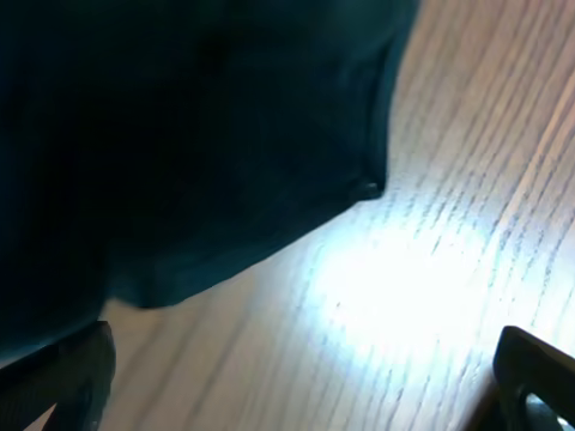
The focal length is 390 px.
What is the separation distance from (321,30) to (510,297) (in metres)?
0.128

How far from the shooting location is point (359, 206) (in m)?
0.140

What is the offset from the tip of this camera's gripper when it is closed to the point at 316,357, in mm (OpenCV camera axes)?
(8, 22, 59)

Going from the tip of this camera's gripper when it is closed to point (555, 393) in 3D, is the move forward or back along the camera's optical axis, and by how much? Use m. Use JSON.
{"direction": "back", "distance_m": 0.025}

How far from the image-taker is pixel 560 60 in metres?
0.133

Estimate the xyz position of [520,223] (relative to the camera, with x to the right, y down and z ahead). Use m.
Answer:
(0.092, 0.003, 0.148)

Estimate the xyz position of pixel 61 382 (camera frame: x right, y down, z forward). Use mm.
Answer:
(-43, 32, 76)

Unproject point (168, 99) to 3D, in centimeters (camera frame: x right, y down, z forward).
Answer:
(-3.7, -3.6, 12.4)

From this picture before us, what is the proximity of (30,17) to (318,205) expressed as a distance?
103mm

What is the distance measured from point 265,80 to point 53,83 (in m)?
0.064

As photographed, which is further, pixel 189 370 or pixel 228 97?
pixel 189 370

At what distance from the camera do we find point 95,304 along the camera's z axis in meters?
0.136

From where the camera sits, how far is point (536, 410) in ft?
0.255

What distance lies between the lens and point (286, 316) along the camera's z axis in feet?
0.485

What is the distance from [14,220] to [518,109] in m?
0.173

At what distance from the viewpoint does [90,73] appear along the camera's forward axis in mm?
120

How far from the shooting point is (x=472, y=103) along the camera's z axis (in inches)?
5.28

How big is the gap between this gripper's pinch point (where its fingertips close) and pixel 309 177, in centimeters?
6.0

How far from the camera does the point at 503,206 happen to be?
0.146 meters

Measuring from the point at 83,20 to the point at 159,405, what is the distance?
0.136 meters

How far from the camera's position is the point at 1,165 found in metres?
0.120

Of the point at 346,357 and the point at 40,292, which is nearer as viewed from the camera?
the point at 40,292

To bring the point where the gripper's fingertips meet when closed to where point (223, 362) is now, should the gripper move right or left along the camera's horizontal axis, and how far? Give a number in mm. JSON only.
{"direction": "left", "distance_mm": 28}

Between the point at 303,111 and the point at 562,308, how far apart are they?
0.455ft

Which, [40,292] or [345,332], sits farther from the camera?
[345,332]
